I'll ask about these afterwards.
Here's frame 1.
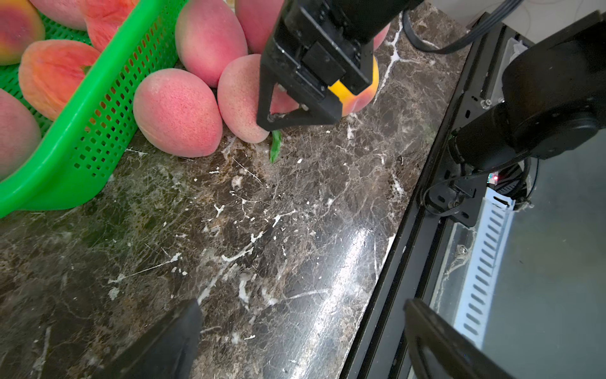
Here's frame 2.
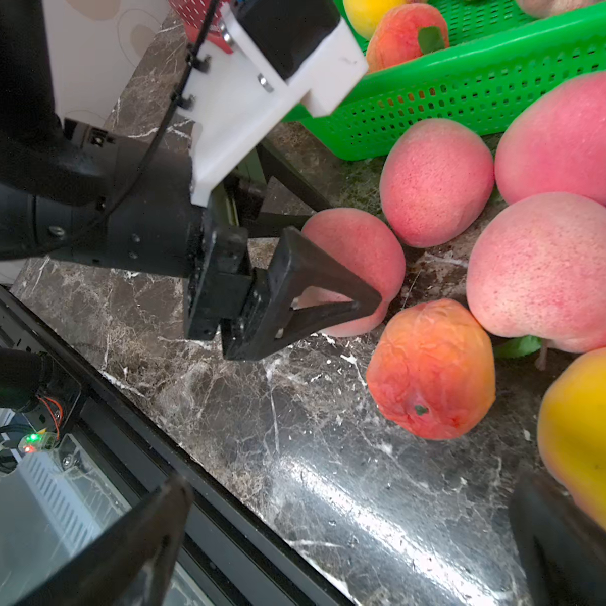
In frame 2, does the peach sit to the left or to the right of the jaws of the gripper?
right
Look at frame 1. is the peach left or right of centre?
left
